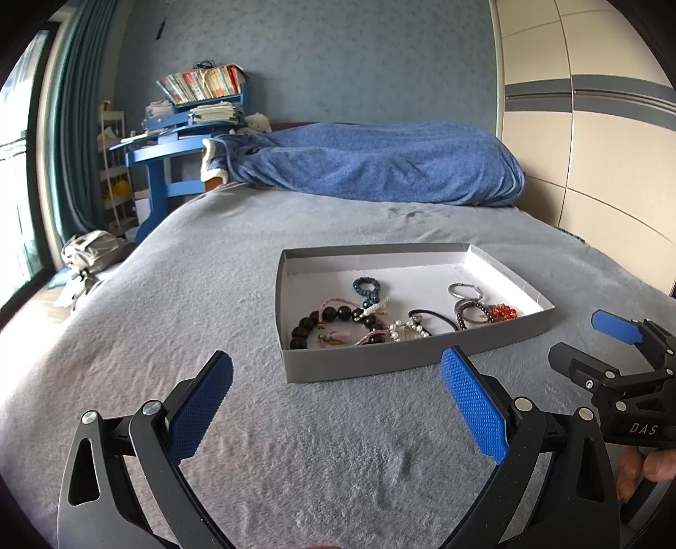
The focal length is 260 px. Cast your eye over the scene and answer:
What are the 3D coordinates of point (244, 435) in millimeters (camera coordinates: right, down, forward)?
(-63, 104, 143)

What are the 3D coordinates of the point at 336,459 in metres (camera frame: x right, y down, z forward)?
(-0.001, 0.111, 0.133)

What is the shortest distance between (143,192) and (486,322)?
2.101 m

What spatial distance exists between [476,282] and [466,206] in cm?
72.1

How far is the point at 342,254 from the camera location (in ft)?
1.144

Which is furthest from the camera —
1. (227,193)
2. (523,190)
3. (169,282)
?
(523,190)

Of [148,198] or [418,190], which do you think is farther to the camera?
[148,198]

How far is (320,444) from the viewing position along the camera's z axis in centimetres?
14.3

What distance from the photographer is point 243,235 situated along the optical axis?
0.490m

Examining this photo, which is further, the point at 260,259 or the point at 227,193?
the point at 227,193

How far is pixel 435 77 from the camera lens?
54.75 inches

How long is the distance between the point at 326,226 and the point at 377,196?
1.582 feet

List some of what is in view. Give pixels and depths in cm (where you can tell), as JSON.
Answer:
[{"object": "black bead bracelet", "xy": [313, 323]}, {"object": "shallow grey tray", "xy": [359, 366], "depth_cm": 18.7}, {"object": "bag", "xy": [95, 251]}, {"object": "rumpled blue blanket", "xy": [380, 169], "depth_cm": 94.4}, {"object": "pearl bracelet", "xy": [409, 327]}, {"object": "blue desk", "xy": [169, 148], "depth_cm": 111.8}]

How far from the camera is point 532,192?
4.464 feet

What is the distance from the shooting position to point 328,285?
1.064 feet

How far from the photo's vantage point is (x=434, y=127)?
111.1cm

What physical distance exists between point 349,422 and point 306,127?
1.332 metres

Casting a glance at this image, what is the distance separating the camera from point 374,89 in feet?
4.720
